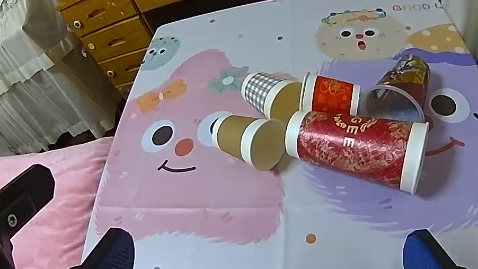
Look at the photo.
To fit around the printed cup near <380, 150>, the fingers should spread 7.2 cm.
